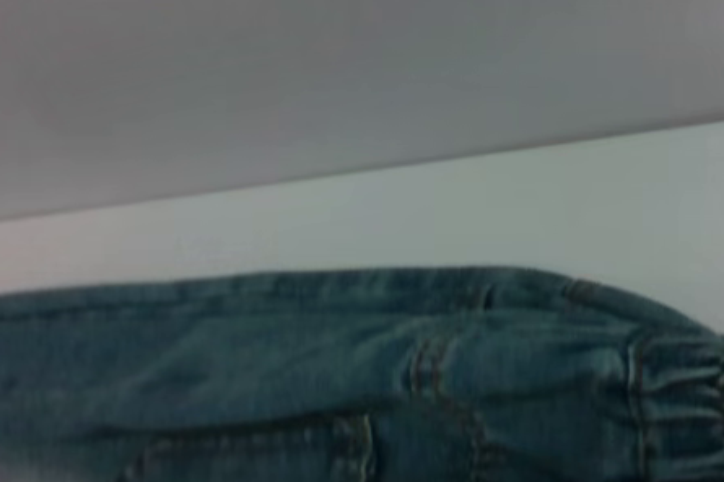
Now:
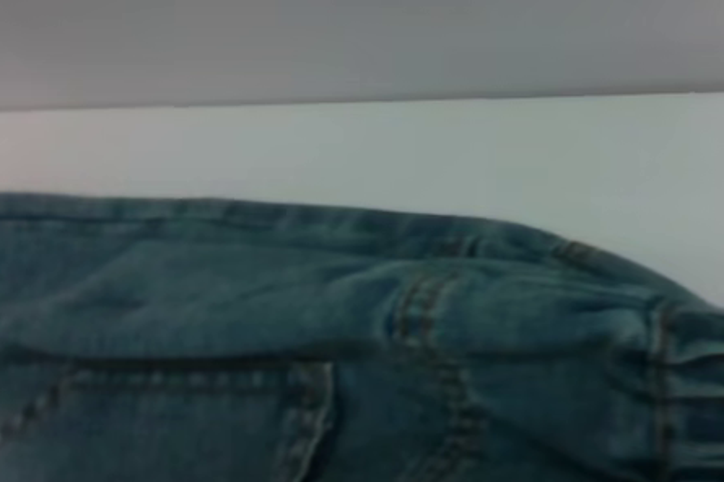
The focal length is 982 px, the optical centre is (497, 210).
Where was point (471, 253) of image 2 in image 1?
[487, 301]
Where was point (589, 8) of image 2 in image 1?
[576, 64]
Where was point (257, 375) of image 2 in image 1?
[308, 431]
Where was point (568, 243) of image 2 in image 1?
[574, 282]
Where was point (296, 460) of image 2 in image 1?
out of view
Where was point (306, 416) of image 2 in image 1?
[352, 463]
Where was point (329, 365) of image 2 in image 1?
[366, 417]
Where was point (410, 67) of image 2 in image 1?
[427, 133]
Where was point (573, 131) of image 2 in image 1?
[576, 176]
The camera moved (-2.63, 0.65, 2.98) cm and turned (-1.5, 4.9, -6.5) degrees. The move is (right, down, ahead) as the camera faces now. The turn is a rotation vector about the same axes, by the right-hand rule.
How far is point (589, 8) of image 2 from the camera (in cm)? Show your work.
Match in image 1: (576, 64)
Lens distortion: small
Without the rotation = (576, 64) rotated by (1.5, -4.9, 6.5) degrees = (510, 43)
Parallax in x = 510 - 589 = -79 px
Pixels from centre = 510 - 497 = 13 px
Depth = (focal length * move right - pixels from centre * move ahead) / parallax = (982 * (-2.63) - 13 * 2.98) / (-79) = (-2582.66 - 38.74) / (-79) = -2621.4 / (-79) = 33.2 cm
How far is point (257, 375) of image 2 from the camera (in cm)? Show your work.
Match in image 1: (308, 431)
Lens distortion: small
Without the rotation = (308, 431) rotated by (1.5, -4.9, 6.5) degrees = (198, 381)
Parallax in x = 198 - 257 = -59 px
Pixels from centre = 198 - 497 = -299 px
Depth = (focal length * move right - pixels from centre * move ahead) / parallax = (982 * (-2.63) - (-299) * 2.98) / (-59) = (-2582.66 - (-891.02)) / (-59) = -1691.64 / (-59) = 28.7 cm
